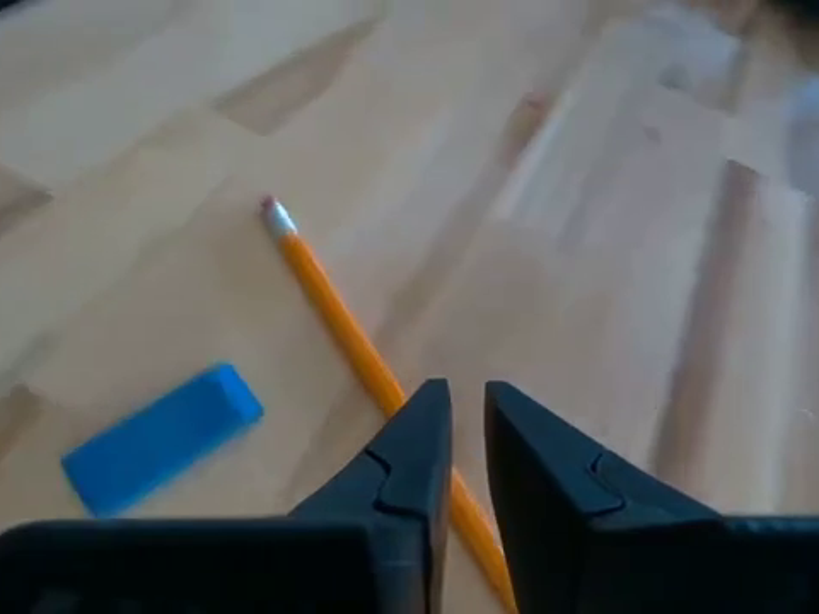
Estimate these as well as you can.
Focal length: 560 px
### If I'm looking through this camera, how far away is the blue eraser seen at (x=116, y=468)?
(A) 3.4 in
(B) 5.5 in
(B) 5.5 in

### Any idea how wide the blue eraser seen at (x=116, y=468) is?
0.8 in

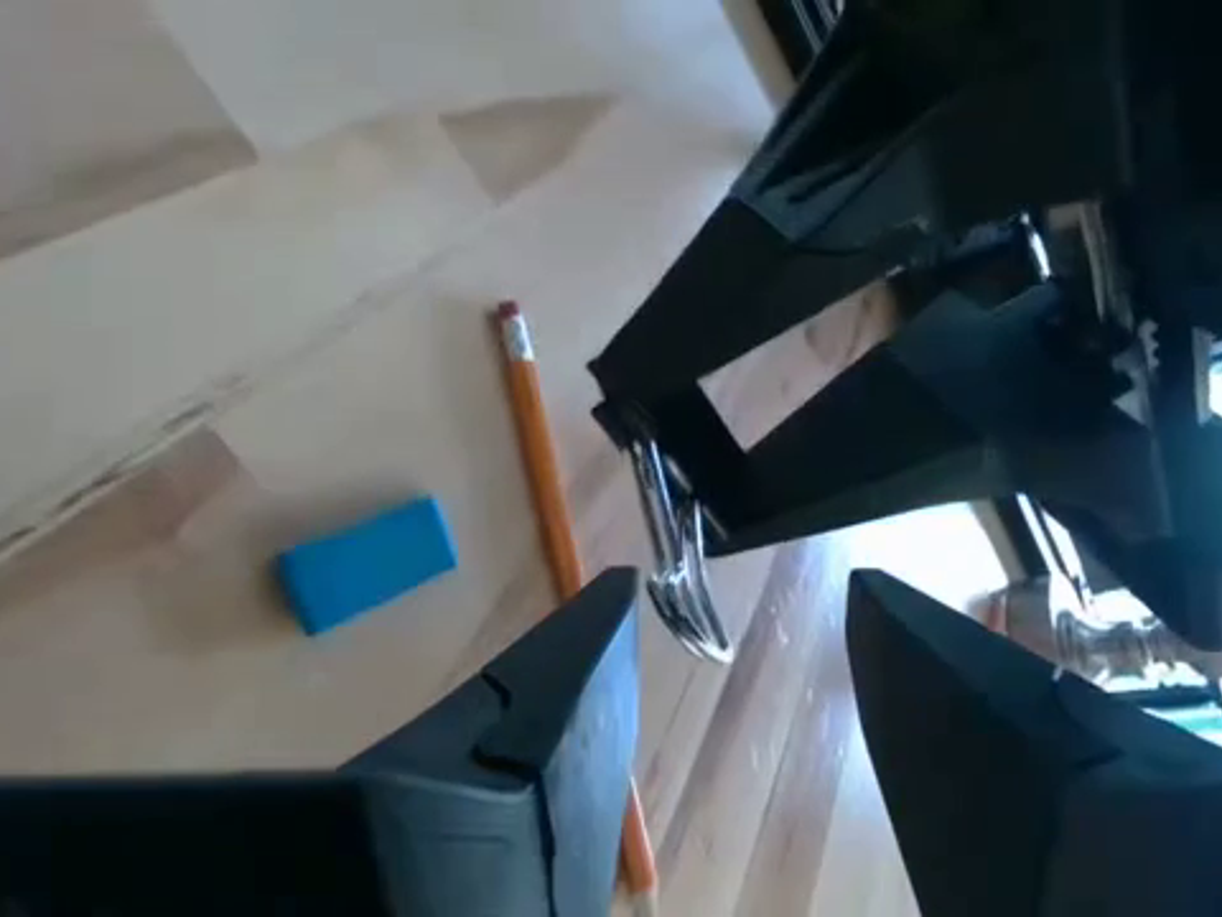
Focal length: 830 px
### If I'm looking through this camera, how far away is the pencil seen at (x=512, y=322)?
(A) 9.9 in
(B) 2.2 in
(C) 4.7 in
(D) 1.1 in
(A) 9.9 in

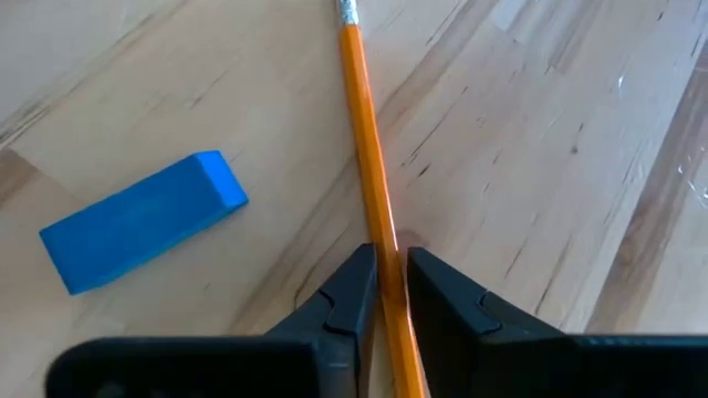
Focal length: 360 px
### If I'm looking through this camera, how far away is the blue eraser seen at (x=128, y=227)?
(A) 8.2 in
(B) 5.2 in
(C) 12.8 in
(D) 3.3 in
(D) 3.3 in

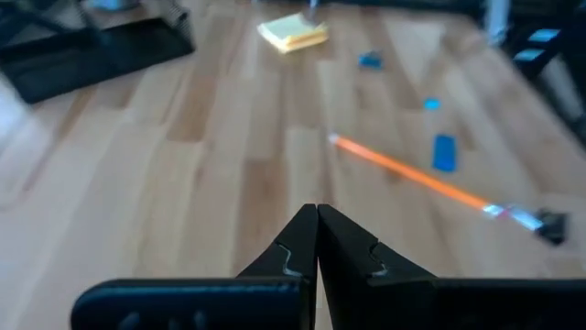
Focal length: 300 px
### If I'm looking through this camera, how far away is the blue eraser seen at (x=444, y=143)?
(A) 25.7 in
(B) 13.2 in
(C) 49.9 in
(B) 13.2 in

